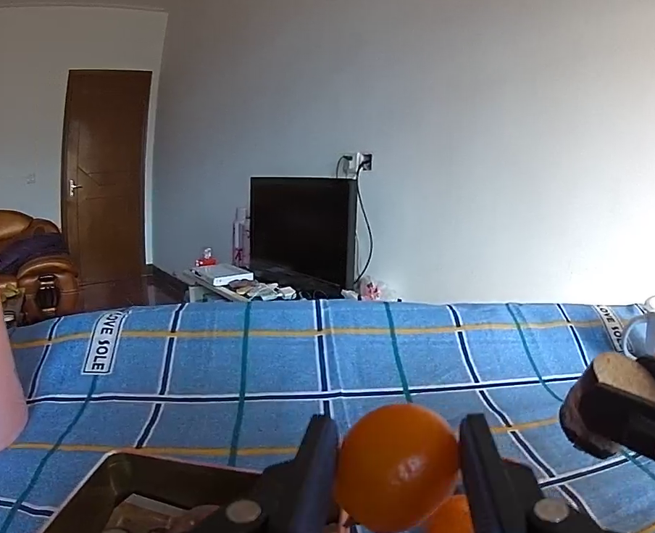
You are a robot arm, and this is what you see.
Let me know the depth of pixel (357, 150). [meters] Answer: 1.874 meters
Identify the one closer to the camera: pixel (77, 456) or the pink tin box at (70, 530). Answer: the pink tin box at (70, 530)
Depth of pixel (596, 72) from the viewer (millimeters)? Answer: 1045 millimeters
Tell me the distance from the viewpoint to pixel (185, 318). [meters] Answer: 0.454 meters
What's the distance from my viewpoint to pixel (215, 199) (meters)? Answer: 3.000 meters
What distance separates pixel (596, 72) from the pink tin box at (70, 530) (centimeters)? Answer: 145.4 centimeters
